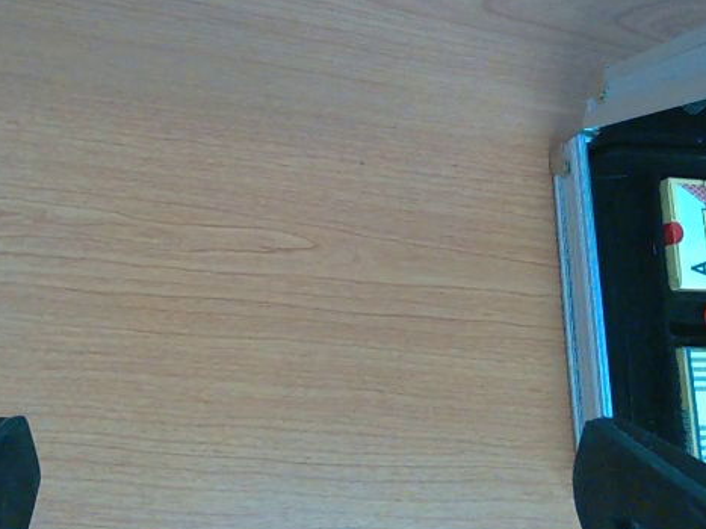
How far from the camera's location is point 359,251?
33.4 centimetres

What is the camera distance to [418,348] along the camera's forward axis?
13.11 inches

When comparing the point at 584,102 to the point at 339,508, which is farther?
the point at 584,102

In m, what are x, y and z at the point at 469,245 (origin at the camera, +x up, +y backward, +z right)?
(0.011, -0.350, 0.067)

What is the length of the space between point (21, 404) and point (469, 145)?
0.933ft

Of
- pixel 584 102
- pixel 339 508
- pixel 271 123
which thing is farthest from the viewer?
pixel 584 102

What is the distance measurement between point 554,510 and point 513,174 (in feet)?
0.624

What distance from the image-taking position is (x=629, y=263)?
1.155 feet

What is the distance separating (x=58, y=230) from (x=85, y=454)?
0.115 m

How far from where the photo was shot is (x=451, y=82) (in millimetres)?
365

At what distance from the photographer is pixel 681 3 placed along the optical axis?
413 millimetres

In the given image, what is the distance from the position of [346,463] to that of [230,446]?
0.202 ft

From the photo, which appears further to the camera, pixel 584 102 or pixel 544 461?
pixel 584 102

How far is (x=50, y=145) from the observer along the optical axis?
0.304m

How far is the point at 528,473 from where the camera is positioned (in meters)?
0.336

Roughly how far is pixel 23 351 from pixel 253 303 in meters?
0.119

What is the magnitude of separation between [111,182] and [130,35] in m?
0.088

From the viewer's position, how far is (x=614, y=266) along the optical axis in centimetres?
35.0

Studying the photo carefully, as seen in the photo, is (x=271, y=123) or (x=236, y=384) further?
(x=271, y=123)

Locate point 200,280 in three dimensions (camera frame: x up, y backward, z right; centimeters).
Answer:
(-0.8, -31.2, -8.2)

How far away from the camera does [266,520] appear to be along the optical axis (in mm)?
301

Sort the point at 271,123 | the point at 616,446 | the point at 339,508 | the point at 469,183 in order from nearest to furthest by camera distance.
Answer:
the point at 616,446, the point at 339,508, the point at 271,123, the point at 469,183

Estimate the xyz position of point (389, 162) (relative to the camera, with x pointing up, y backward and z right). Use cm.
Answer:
(6.0, -34.7, 2.1)
